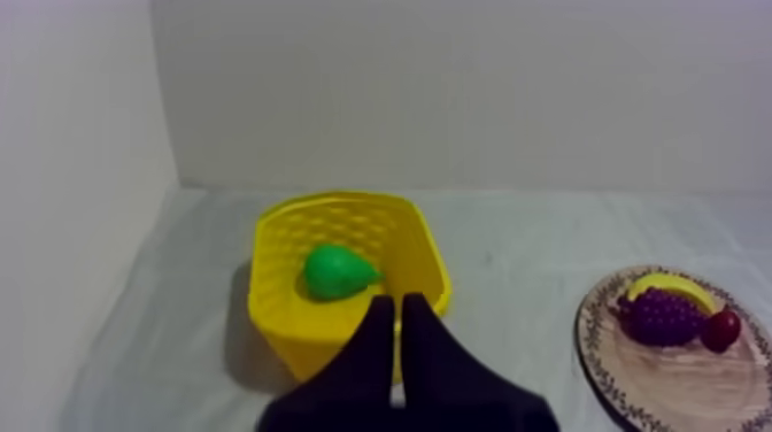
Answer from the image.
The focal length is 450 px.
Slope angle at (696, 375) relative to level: 1 deg
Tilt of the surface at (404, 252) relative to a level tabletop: 78 deg
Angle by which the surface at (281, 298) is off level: 75 deg
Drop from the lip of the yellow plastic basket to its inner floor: 11.1 centimetres
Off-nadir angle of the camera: 56 deg
